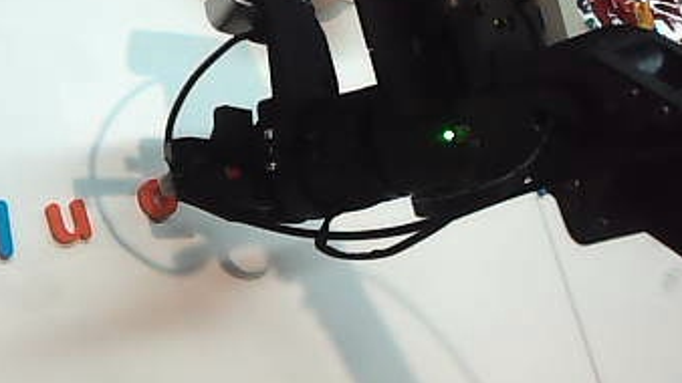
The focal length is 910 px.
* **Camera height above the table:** 47.5 cm
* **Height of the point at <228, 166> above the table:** 10.6 cm
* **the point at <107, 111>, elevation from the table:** 0.0 cm
